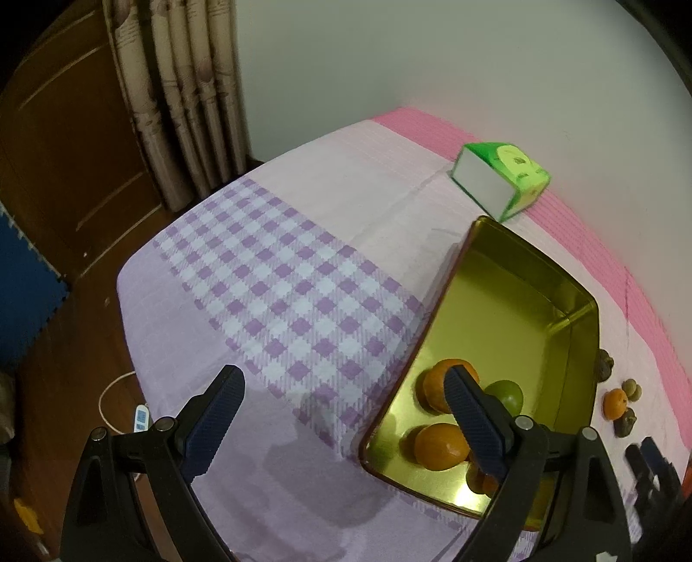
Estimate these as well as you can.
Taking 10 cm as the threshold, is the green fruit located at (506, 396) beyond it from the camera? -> yes
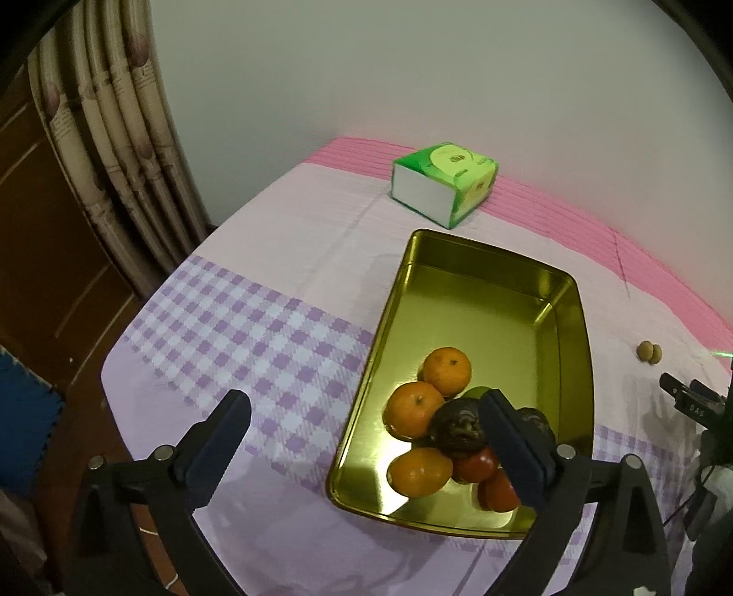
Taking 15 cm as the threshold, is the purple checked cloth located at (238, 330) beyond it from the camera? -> yes
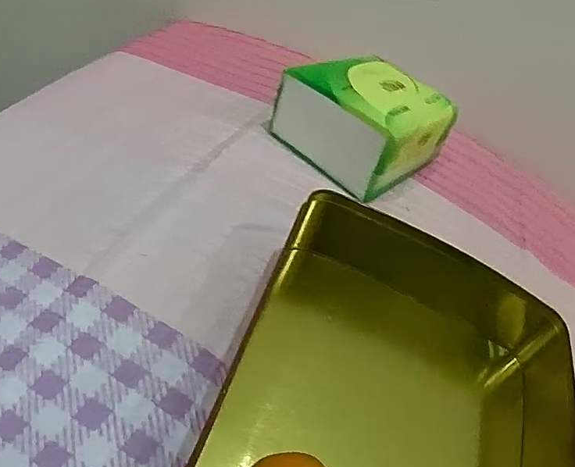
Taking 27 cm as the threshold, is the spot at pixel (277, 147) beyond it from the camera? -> yes
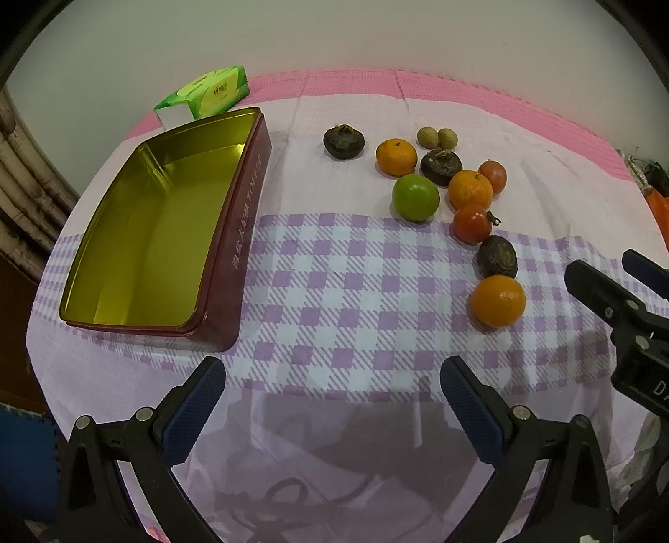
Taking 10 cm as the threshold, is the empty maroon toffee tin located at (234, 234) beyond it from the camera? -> yes
